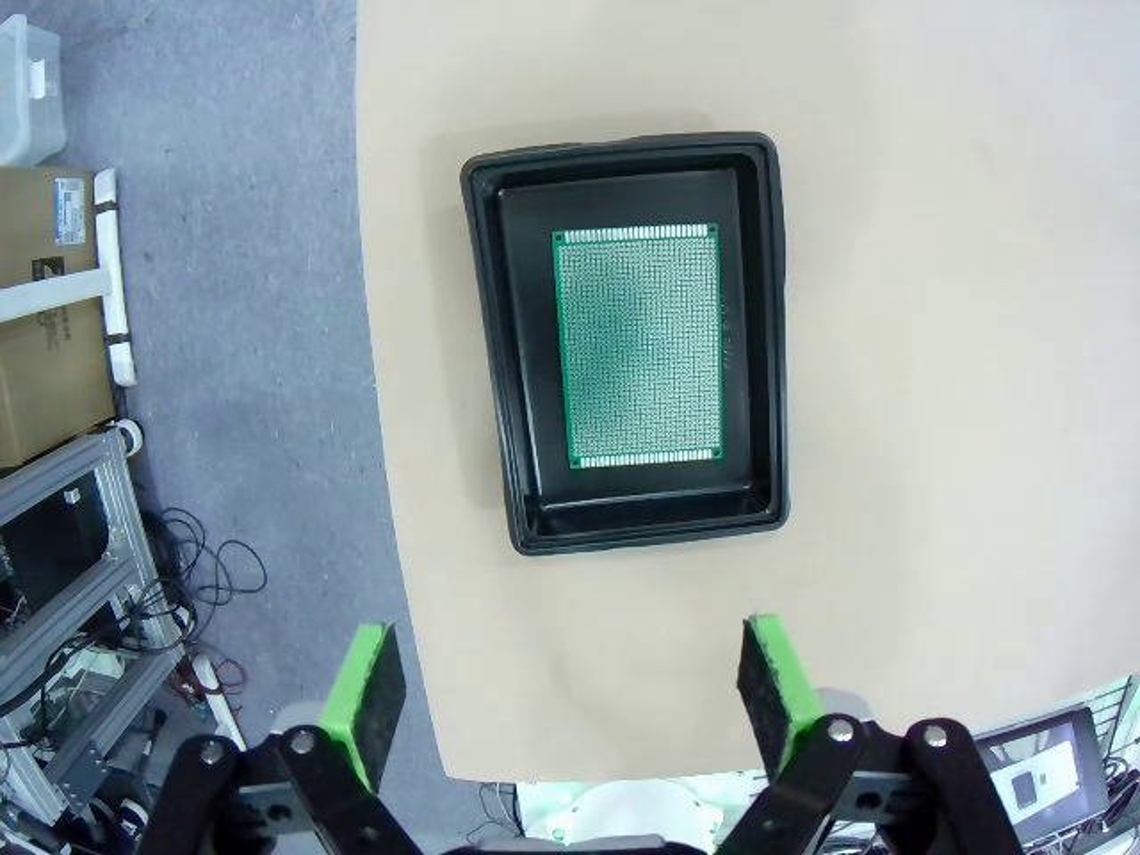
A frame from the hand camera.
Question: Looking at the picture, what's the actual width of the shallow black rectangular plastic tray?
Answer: 13.4 centimetres.

